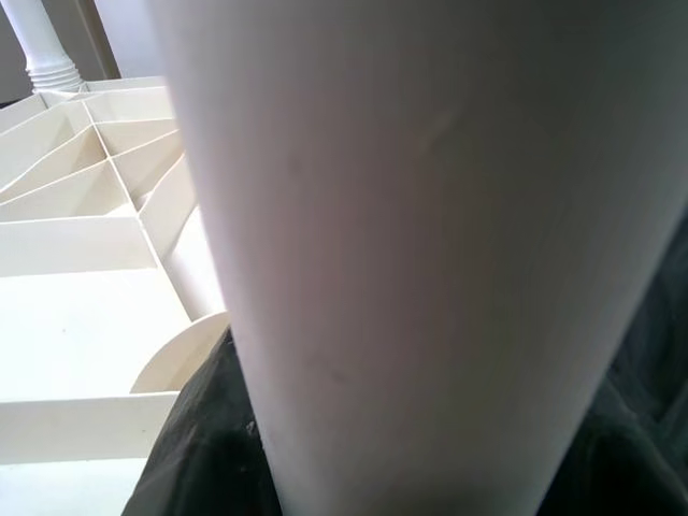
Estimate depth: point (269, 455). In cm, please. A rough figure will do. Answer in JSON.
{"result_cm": 6}
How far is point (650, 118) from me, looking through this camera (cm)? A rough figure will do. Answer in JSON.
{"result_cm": 4}
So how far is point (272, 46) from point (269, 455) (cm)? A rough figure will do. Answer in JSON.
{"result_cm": 5}
